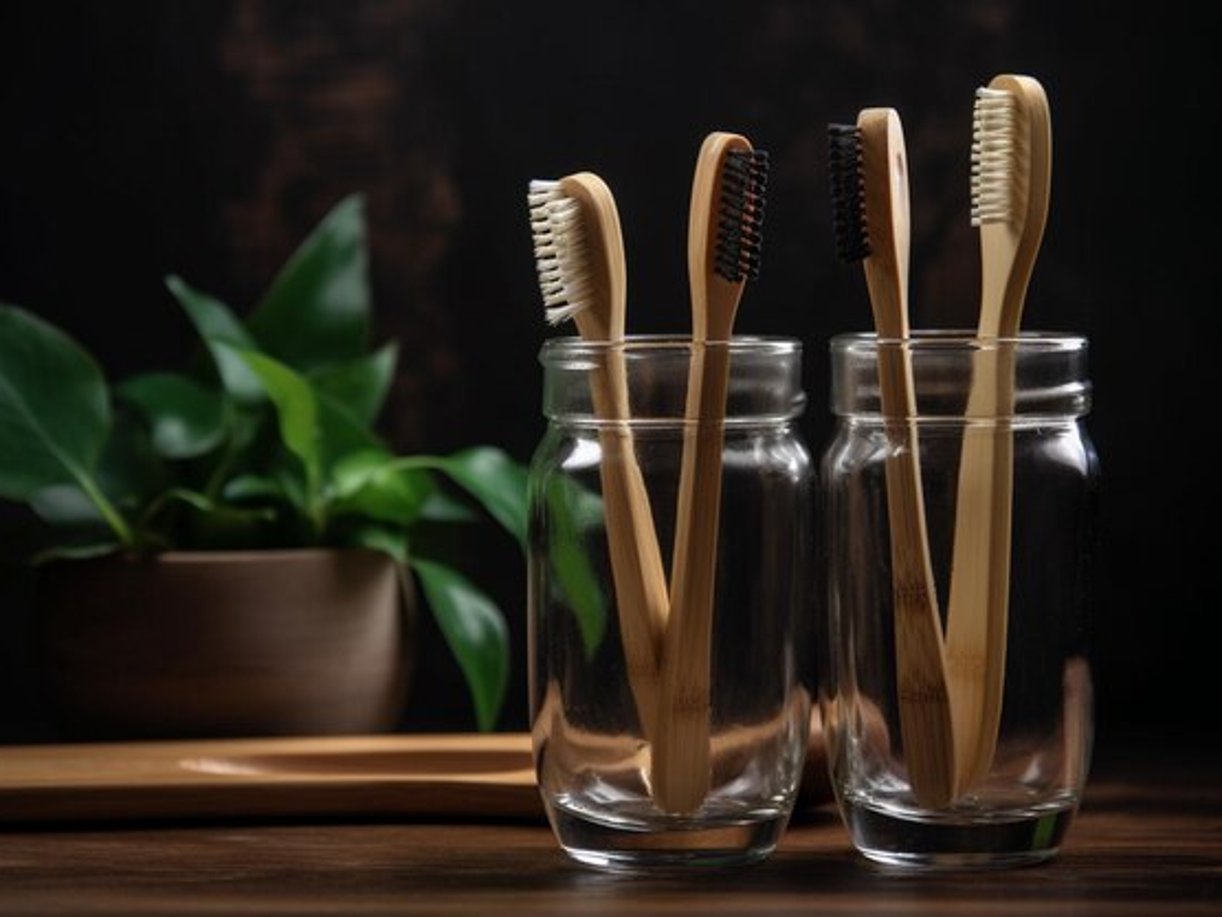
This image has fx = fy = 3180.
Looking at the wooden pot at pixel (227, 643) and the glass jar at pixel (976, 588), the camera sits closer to the glass jar.
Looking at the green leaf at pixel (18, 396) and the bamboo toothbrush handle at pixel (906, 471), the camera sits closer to the bamboo toothbrush handle.
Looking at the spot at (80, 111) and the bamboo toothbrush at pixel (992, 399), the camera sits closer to the bamboo toothbrush at pixel (992, 399).
